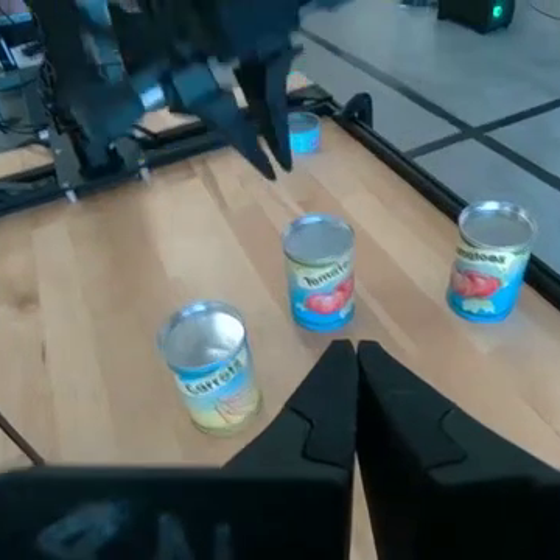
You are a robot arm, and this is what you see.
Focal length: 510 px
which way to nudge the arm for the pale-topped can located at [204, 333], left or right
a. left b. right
a. left
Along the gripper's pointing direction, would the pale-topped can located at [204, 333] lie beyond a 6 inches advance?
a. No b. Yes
b. Yes
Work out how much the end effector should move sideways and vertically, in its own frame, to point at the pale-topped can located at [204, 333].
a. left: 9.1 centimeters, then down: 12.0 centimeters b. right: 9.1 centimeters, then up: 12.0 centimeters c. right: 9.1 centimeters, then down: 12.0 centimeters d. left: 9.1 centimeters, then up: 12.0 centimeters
a. left: 9.1 centimeters, then down: 12.0 centimeters
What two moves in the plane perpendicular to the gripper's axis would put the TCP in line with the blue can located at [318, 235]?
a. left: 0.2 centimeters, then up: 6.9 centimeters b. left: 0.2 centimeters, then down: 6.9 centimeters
b. left: 0.2 centimeters, then down: 6.9 centimeters
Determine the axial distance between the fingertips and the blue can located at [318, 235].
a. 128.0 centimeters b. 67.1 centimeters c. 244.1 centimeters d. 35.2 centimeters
d. 35.2 centimeters
